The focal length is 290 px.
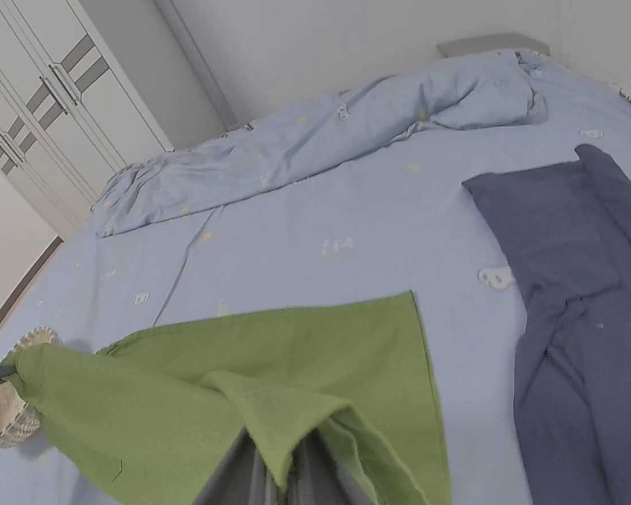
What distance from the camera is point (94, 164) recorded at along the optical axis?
4.314 feet

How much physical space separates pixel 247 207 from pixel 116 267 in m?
0.395

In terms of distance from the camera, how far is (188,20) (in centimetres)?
120.1

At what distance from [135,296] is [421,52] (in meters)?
1.529

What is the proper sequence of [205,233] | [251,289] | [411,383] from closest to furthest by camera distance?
1. [411,383]
2. [251,289]
3. [205,233]

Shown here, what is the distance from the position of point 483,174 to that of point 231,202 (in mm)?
519

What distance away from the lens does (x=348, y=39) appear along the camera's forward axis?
4.076 feet

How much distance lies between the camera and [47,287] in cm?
77.9

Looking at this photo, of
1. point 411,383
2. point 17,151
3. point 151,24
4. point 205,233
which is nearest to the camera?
point 411,383

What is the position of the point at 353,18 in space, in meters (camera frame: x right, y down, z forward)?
(0.204, -1.073, 1.168)

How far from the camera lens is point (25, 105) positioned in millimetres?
1037

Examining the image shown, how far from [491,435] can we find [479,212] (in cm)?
29.5

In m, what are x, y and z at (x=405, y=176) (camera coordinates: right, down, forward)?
(0.162, -0.136, 0.518)

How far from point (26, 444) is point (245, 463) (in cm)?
64.7

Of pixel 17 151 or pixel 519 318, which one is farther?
pixel 17 151

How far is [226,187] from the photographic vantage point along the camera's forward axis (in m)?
0.697

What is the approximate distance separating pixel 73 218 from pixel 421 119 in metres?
2.222

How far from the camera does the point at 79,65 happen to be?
915 millimetres

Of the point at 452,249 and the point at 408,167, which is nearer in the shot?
the point at 452,249

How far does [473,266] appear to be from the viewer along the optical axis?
343 mm

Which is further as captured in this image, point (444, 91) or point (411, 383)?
point (444, 91)

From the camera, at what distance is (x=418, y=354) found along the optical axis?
0.287 m

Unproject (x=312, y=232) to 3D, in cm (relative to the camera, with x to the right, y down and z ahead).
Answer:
(-0.5, -3.3, 48.9)
